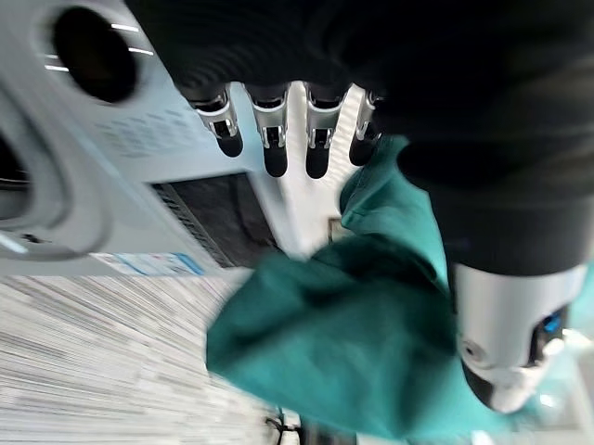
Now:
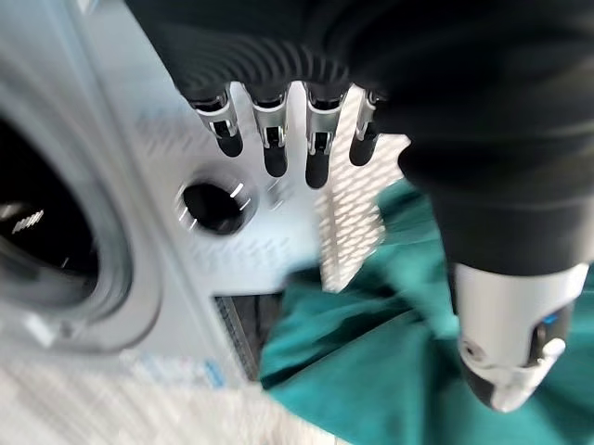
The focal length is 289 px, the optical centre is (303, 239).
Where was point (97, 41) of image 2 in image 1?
out of view
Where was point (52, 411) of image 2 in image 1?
[76, 298]
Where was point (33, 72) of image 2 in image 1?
out of view
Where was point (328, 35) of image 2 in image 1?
on the gripper
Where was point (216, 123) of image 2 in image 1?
on the gripper
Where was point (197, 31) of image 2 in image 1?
on the gripper
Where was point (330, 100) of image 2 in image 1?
on the gripper
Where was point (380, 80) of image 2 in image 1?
on the gripper
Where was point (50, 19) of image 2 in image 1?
out of view
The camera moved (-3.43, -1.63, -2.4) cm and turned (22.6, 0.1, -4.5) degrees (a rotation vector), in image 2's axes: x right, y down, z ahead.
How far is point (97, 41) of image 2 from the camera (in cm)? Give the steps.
Match in image 1: out of view, so can't triangulate
Estimated depth ≈ 20.7 cm
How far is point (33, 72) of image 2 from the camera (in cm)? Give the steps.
Match in image 1: out of view, so can't triangulate
Estimated depth ≈ 22.6 cm
